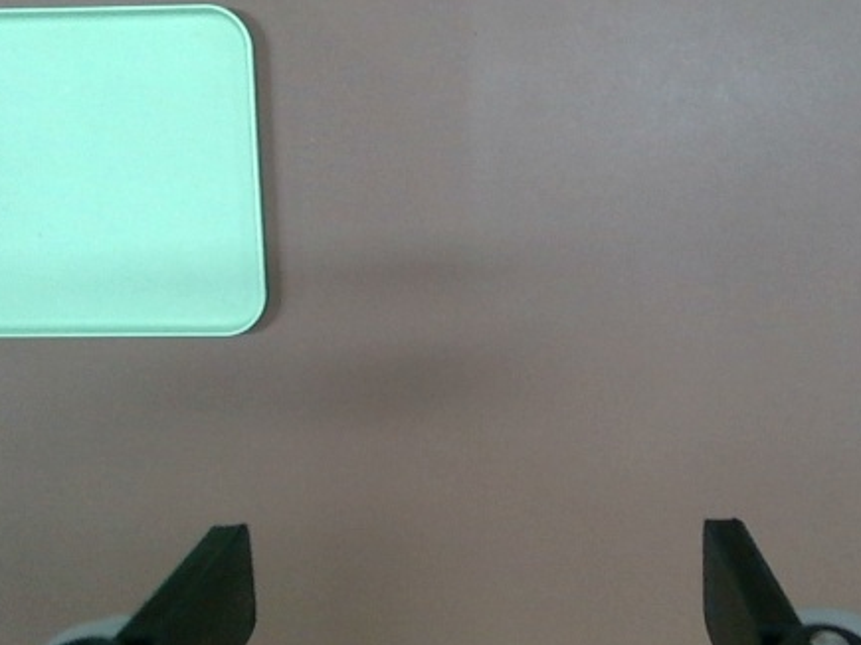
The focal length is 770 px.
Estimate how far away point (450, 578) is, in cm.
66.9
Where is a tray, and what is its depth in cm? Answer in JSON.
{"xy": [78, 171], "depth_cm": 62.3}
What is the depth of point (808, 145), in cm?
60.8
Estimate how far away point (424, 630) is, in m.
0.677
